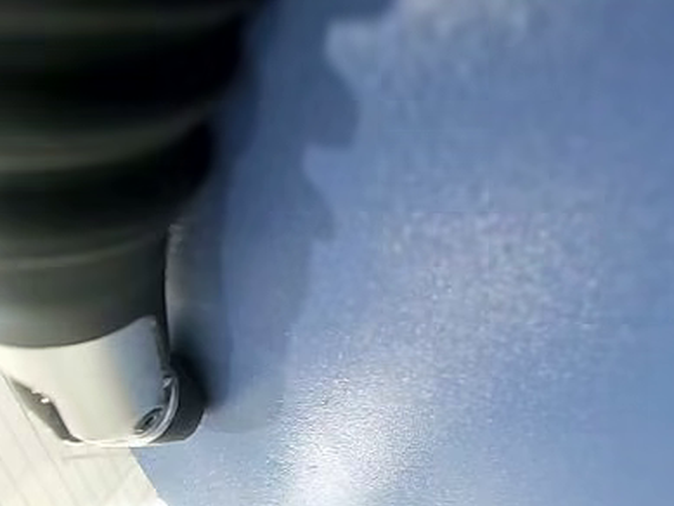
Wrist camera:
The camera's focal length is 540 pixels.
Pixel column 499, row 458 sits 9 cm from the camera.
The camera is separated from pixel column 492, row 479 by 10 cm.
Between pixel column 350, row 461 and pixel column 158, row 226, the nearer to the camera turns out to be pixel column 158, row 226.
